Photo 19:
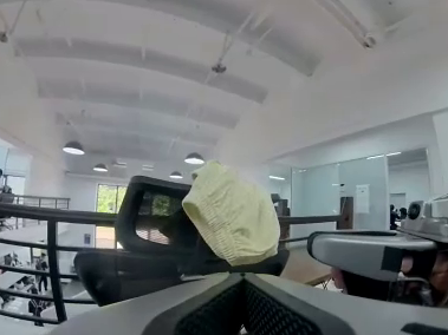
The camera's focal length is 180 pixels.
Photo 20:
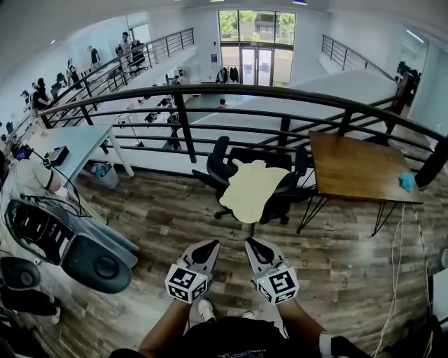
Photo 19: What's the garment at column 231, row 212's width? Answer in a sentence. The true width of the garment at column 231, row 212 is 5.8 in.
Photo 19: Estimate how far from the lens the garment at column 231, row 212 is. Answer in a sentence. The range from the camera to the garment at column 231, row 212 is 8.4 in.
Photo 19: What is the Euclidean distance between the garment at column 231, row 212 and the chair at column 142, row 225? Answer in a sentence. The Euclidean distance from the garment at column 231, row 212 to the chair at column 142, row 225 measures 8.2 in.
